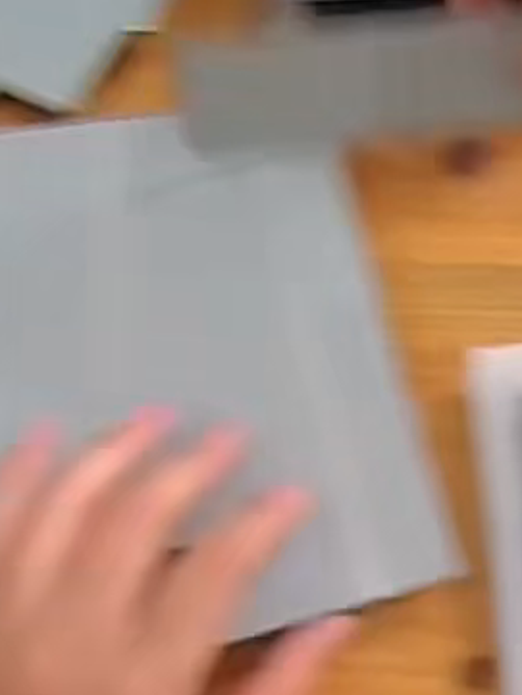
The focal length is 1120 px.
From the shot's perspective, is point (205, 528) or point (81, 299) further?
point (81, 299)

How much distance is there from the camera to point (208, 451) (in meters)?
0.34

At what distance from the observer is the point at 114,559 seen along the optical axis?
1.022 feet

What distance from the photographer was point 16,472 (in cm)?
33.4

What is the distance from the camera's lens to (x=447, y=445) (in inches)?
13.72

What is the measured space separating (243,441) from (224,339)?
3.8cm

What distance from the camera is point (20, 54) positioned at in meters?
0.45

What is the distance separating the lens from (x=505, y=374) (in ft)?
1.15

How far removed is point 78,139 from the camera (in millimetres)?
391

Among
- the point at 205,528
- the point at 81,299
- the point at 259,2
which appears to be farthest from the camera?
the point at 259,2

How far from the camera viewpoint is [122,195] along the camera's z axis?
38.8 centimetres

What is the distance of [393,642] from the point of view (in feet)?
1.09

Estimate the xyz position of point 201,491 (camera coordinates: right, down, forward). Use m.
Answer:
(-0.017, 0.042, 0.333)

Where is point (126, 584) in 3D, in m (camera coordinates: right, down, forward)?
(-0.035, 0.063, 0.307)

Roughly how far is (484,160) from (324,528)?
144 mm

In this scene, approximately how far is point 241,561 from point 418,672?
64 mm

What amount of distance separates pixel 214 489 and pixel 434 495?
0.220 feet

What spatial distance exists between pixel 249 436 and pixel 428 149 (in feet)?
0.40

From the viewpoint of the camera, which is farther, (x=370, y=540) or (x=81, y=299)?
(x=81, y=299)

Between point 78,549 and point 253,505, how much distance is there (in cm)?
5.2

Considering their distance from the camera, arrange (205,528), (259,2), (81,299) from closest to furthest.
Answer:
1. (205,528)
2. (81,299)
3. (259,2)

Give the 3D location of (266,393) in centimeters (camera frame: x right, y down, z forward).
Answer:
(0.2, 1.5, 35.8)
